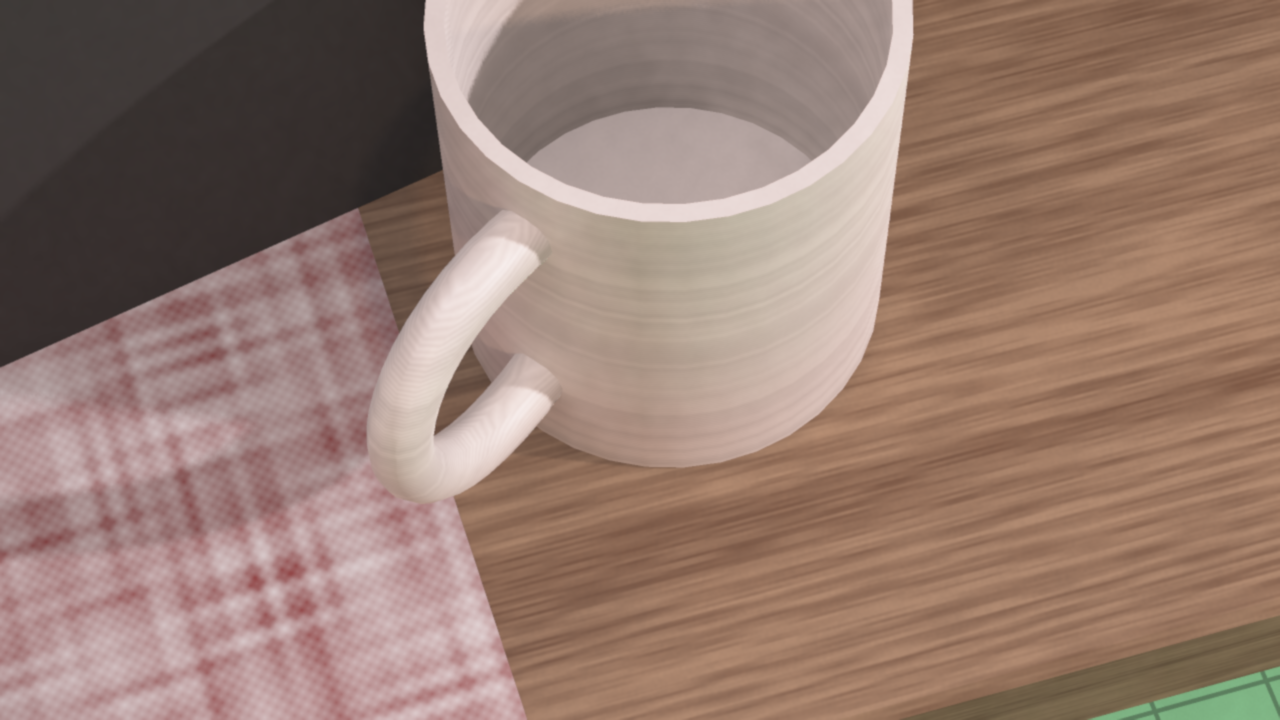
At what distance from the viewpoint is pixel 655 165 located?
1.581ft

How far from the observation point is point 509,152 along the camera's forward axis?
39.5cm

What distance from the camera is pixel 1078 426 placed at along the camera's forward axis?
1.514 ft

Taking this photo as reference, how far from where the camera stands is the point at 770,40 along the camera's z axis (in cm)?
46.2

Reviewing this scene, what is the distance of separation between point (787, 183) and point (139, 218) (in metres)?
0.120

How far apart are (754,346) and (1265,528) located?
94 mm

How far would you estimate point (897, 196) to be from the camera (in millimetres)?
484

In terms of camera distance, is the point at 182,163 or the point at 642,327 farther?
the point at 182,163

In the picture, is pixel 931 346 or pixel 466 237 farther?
pixel 931 346

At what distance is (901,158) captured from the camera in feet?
1.600

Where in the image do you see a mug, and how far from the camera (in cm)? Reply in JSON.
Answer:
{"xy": [644, 282], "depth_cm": 40.5}

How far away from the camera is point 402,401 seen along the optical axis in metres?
0.397

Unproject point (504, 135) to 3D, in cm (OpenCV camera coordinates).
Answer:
(-2.3, -3.8, 46.8)

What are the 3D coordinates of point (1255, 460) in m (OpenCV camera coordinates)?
(0.103, 0.017, 0.458)

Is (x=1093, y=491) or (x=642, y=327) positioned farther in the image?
(x=1093, y=491)

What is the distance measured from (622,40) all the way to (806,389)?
6.9 cm

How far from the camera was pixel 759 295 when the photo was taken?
0.413m
